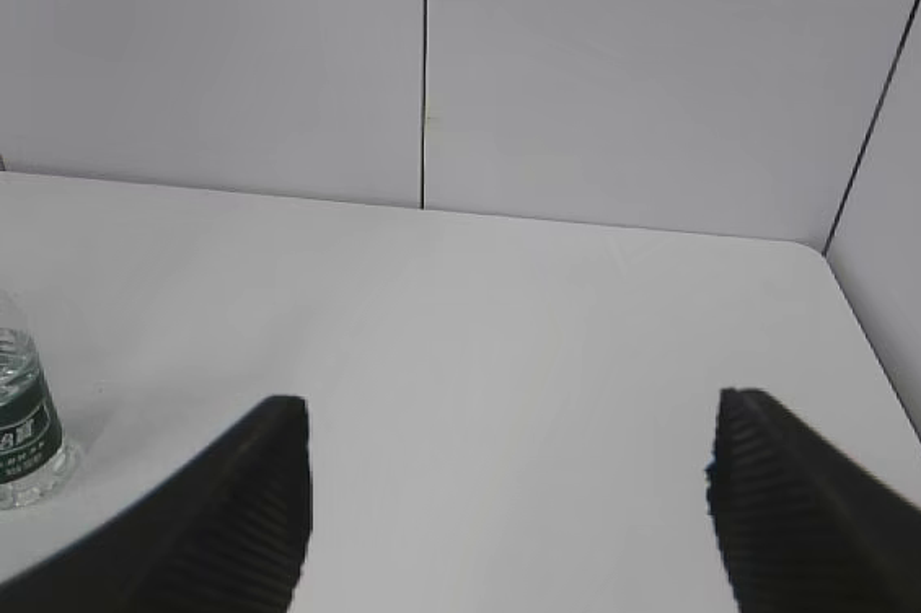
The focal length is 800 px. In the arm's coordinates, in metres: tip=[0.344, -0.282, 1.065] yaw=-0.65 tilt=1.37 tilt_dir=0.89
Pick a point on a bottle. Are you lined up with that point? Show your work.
Bottle: pixel (38, 454)
Where the gripper would land, going straight down: below the picture
Gap right in the picture ≈ -0.218 m
Gap up in the picture ≈ 0.220 m
Picture right, in the arm's axes = (cos(yaw), sin(yaw)) = (cos(-0.65), sin(-0.65)) = (0.796, -0.605)
Picture up, in the arm's axes = (-sin(yaw), cos(yaw)) = (0.605, 0.796)
Move = gap right × picture right + gap up × picture up = -0.218 × (0.796, -0.605) + 0.220 × (0.605, 0.796) = (-0.040, 0.307) m
New position = tip + move = (0.344, -0.282) + (-0.040, 0.307) = (0.304, 0.025) m
Length of the move = √((-0.040)² + 0.307²) = 0.310 m
Lined up (within 0.02 m)? 0.310 ≥ 0.02, so no
